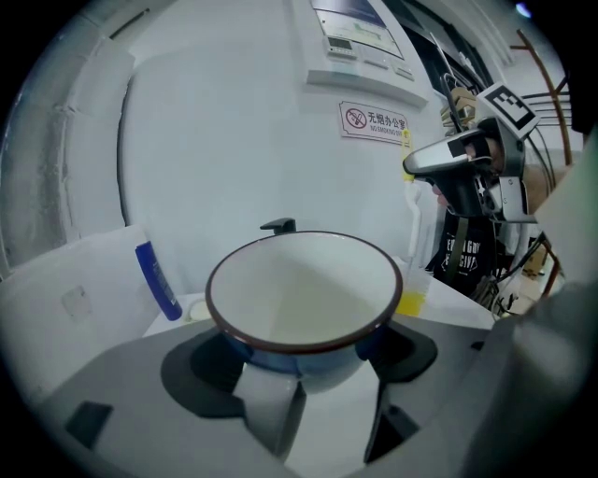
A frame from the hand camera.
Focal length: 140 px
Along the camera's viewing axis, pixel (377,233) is 15.7 in out.
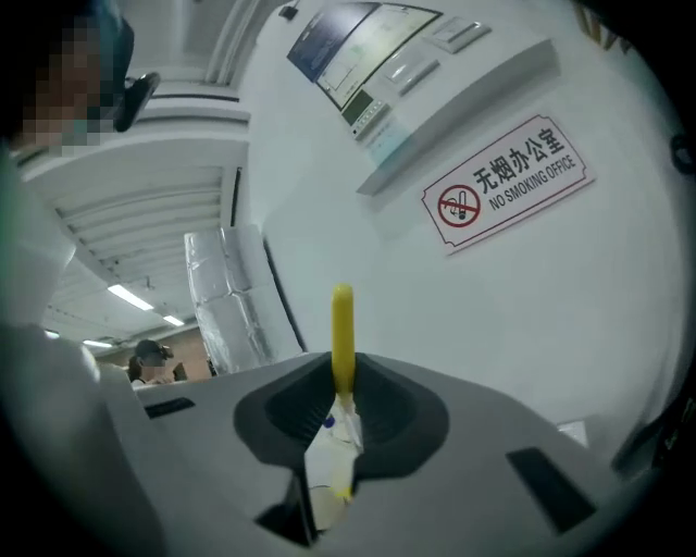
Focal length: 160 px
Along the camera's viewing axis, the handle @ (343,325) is 3.7 in out.
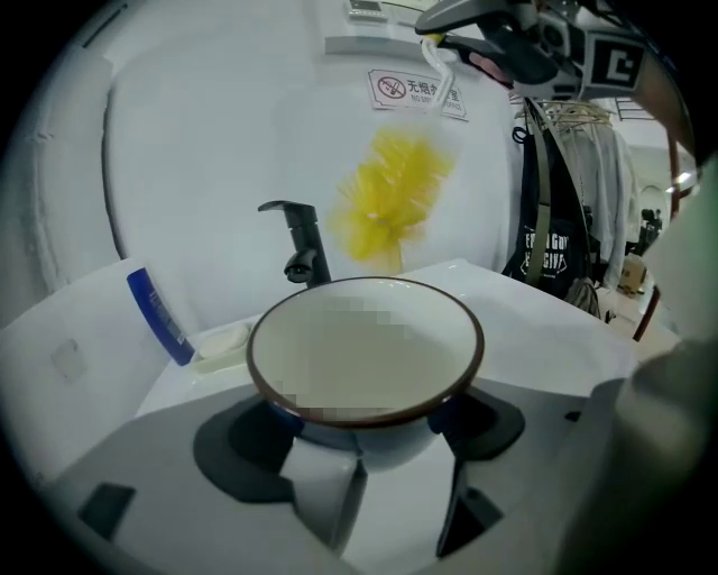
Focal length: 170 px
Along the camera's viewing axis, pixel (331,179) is 11.3 in out.
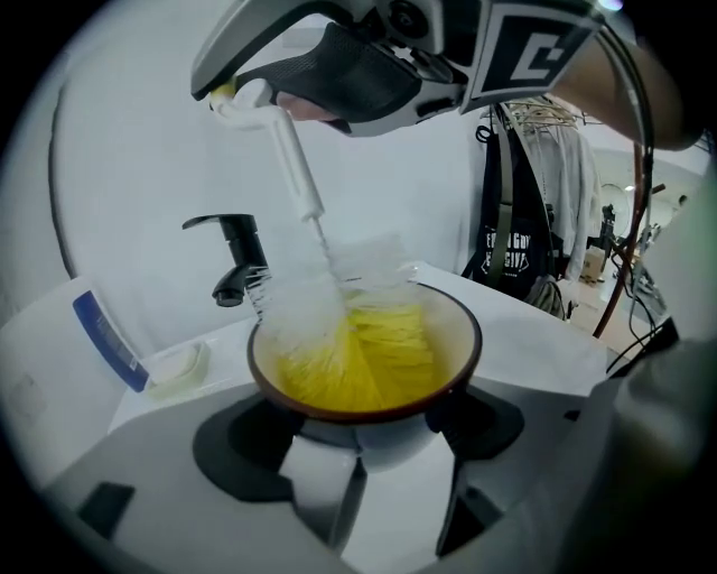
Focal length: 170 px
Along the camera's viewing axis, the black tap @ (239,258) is 7.1 in out.
